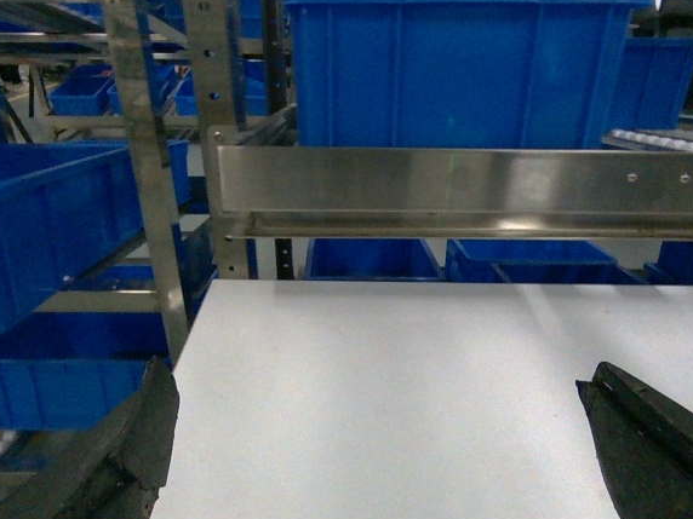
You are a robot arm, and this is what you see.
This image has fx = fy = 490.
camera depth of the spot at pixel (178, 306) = 0.73 metres
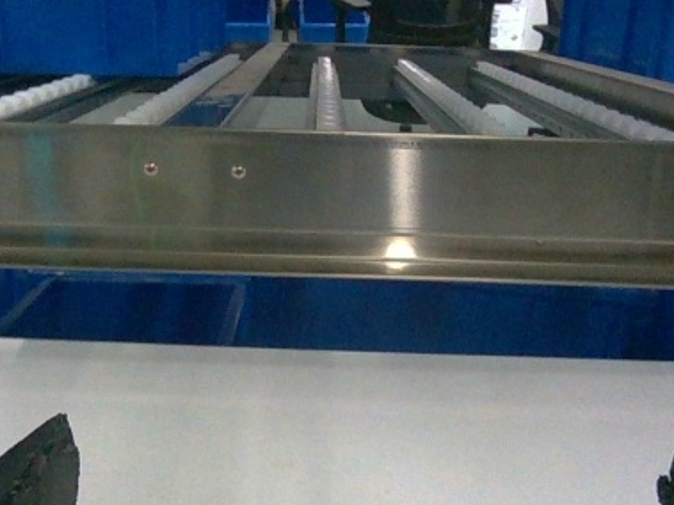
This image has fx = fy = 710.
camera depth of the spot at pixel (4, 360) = 0.52 metres
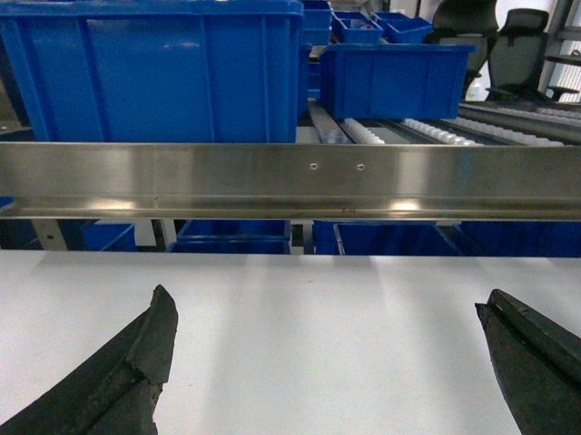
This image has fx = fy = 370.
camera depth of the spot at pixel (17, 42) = 0.40 metres
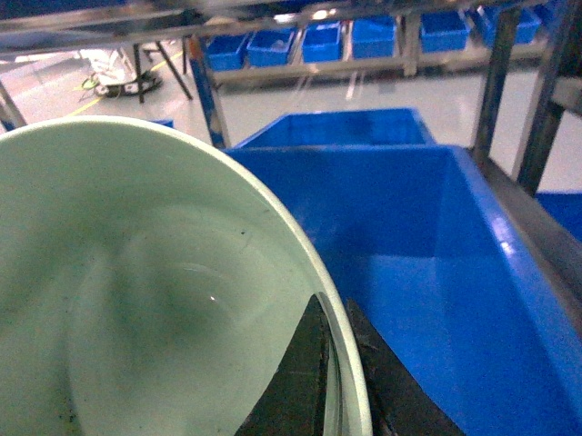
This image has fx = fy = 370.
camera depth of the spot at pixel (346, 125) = 0.93 metres
